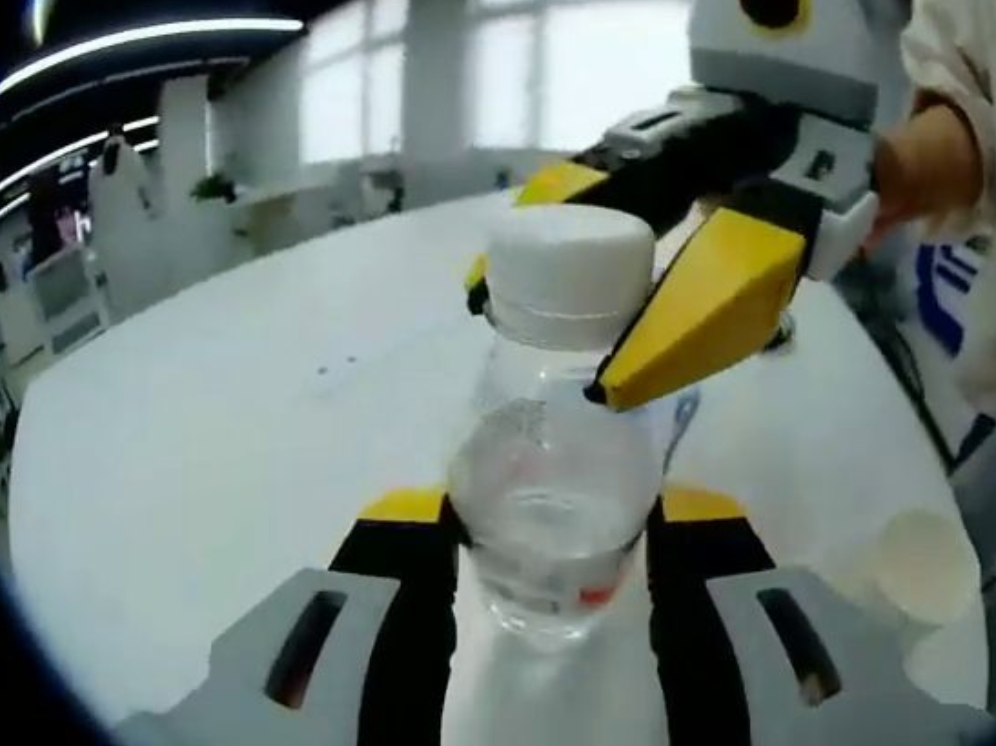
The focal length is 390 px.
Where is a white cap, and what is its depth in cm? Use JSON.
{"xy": [569, 266], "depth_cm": 6.2}
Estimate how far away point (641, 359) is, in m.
0.06
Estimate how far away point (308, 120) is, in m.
3.19
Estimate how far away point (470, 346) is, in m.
0.39
